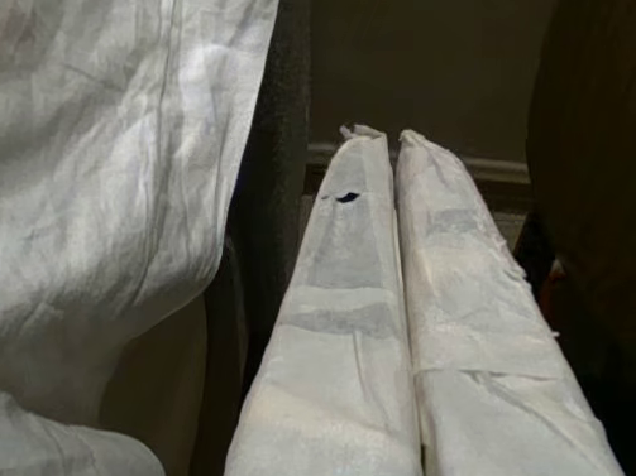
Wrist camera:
Q1. What's the distance to point (147, 217) from the camera position, in inches? Roughly is fine.
A1. approximately 10 in

Q2. From where this photo was taken, how far away is point (87, 399), in inches? Roughly is fine.
A2. approximately 11 in

Q3. Is point (79, 365) at a shallower depth than point (496, 56)?
A3. yes

Q4. Quick one: depth of point (230, 152), in inches? Roughly is fine.
A4. approximately 12 in

Q5. Give the depth of point (175, 131) relative to the camera. Answer in inches. Roughly is fine.
A5. approximately 11 in

